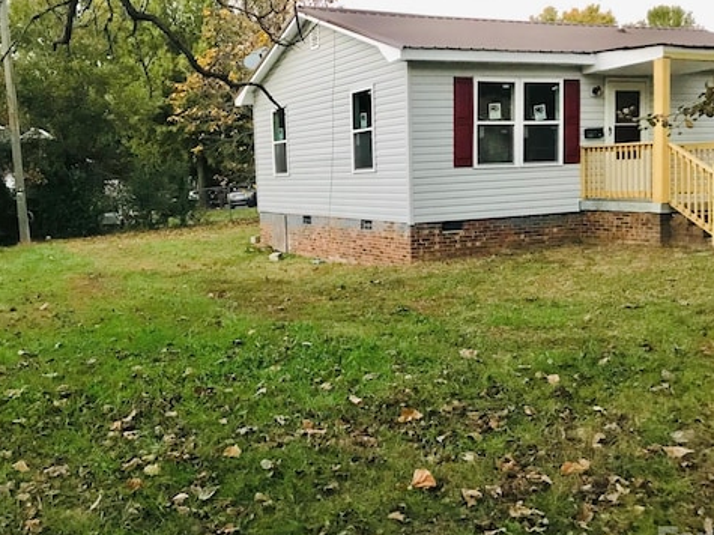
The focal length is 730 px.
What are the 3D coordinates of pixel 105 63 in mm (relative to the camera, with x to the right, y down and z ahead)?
(-7998, -6490, 23016)

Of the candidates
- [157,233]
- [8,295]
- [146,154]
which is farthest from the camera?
[146,154]

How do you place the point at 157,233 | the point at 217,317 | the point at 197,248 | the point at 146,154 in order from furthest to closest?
the point at 146,154 → the point at 157,233 → the point at 197,248 → the point at 217,317

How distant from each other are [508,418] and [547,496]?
1.00 metres

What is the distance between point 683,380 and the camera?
4.90 metres

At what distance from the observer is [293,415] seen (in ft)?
15.3

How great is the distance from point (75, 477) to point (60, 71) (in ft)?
65.5

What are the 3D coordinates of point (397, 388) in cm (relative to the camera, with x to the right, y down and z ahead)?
(28, 83, 507)

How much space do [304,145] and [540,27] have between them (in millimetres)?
5339

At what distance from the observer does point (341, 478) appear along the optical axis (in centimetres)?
376

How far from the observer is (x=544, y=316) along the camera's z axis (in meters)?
7.01

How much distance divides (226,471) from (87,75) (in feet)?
66.8

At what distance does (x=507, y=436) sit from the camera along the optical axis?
419 cm

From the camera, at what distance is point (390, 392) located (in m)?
4.99

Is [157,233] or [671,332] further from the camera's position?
[157,233]

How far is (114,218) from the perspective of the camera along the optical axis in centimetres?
2214

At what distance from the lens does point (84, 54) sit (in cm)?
2196

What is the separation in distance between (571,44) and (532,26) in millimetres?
2156

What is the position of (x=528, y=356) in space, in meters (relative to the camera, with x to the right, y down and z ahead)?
(1.30, 0.68, 5.63)

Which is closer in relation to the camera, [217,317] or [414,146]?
[217,317]

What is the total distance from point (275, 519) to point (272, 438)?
0.97 m

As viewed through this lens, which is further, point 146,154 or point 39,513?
point 146,154

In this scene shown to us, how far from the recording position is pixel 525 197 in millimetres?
12042
